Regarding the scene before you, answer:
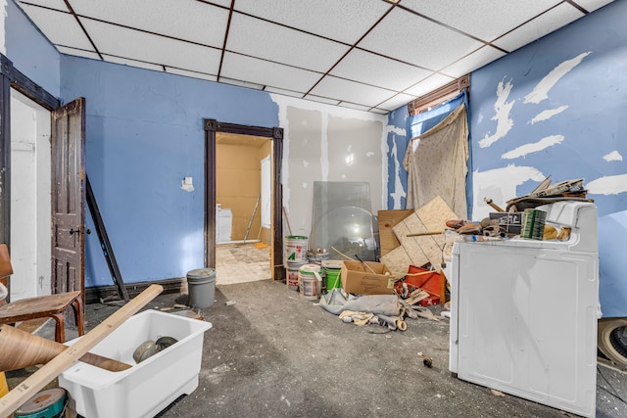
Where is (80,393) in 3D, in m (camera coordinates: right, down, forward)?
(-0.91, 0.72, 1.02)

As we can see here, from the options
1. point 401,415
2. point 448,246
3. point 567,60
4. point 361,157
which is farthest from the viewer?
point 361,157

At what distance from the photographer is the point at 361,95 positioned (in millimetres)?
3676

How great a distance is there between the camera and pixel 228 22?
2.18 meters

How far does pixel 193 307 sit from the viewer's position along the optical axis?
106 inches

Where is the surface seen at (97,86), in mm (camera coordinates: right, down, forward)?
(-2337, -1325, 2797)

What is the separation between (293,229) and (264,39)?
7.84 feet

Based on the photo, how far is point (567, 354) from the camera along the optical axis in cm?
133

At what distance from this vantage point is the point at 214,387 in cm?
155

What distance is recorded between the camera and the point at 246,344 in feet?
6.65

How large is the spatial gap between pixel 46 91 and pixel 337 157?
11.0 ft

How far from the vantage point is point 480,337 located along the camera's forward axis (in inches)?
60.5

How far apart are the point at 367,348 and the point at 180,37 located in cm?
316

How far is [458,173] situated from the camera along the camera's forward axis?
126 inches

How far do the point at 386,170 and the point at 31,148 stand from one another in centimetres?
443

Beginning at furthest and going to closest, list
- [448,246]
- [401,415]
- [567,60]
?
[448,246]
[567,60]
[401,415]

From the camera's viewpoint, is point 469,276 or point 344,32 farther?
point 344,32

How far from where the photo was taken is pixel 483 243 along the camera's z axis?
5.02 feet

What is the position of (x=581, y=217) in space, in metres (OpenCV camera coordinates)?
(1.35, 0.04, 1.30)

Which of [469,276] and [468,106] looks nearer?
[469,276]

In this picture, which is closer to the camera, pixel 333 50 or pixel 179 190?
pixel 333 50

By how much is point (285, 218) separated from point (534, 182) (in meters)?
2.88

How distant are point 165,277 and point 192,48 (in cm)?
256
